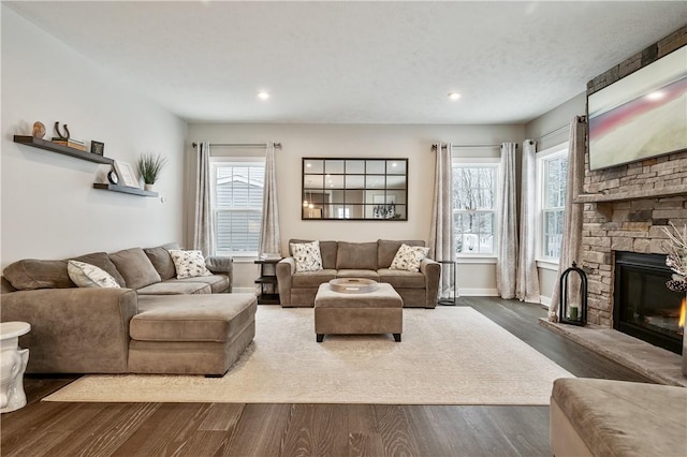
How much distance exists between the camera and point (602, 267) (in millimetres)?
3605

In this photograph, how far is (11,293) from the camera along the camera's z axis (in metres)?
2.44

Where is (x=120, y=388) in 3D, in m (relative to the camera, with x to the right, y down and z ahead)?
(-1.53, 1.10, 2.33)

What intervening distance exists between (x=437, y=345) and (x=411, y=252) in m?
2.01

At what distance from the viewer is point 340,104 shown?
4.64 metres

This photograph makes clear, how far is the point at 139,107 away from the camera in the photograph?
431cm

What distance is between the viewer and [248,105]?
4.68 metres

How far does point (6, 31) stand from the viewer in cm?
259

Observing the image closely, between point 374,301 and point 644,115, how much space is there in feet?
9.52

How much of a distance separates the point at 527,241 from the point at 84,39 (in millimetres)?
5841

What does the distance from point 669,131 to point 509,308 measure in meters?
2.75

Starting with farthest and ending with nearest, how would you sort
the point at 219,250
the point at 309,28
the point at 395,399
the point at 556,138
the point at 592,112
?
1. the point at 219,250
2. the point at 556,138
3. the point at 592,112
4. the point at 309,28
5. the point at 395,399

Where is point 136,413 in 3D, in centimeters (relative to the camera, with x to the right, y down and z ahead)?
(-124, 111, 204)

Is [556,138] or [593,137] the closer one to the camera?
[593,137]

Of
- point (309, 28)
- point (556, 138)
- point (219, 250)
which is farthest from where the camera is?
point (219, 250)

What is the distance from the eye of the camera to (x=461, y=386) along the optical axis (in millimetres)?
2391

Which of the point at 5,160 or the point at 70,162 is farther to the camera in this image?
the point at 70,162

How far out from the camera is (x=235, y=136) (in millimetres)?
5598

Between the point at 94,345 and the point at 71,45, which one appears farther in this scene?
the point at 71,45

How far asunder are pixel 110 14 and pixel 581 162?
4896 mm

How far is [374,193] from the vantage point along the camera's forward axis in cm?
560

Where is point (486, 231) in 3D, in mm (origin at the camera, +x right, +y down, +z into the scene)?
(2404, 45, 5676)

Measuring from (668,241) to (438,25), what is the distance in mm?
2631
